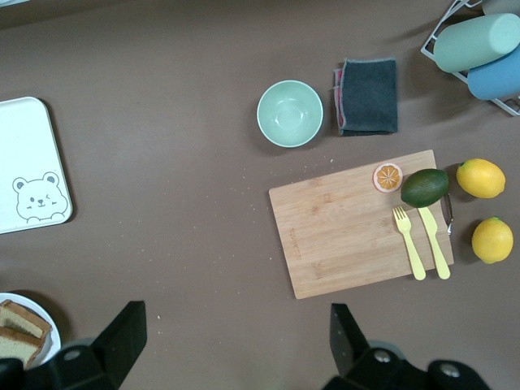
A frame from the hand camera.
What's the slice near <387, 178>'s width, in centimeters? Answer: About 5.6 cm.
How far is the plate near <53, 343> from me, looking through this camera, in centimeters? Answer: About 68.6 cm.
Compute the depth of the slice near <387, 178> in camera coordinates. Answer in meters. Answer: About 0.610 m.
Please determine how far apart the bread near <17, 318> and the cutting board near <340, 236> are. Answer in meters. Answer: About 0.707 m.
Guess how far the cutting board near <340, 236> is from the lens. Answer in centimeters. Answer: About 63.4 cm.
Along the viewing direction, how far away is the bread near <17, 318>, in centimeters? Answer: About 66.9 cm.
